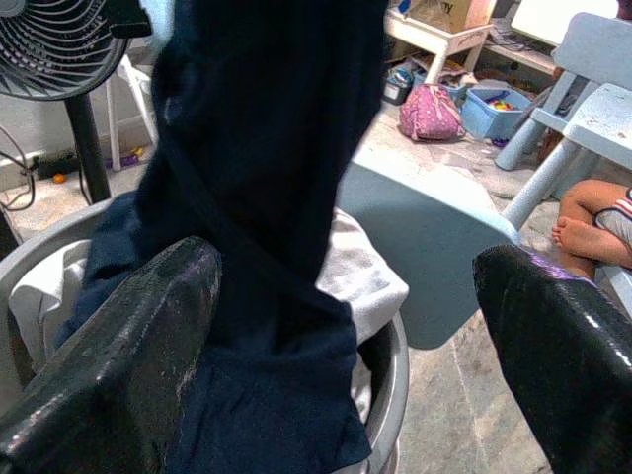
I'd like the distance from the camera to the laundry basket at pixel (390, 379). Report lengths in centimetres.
31.1 cm
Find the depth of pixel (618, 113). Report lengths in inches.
47.6 in
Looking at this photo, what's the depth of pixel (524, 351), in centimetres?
8.0 cm
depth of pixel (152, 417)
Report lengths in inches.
2.6 in
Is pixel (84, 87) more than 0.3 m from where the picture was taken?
yes
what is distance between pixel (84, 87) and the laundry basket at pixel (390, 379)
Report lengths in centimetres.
54.9 cm
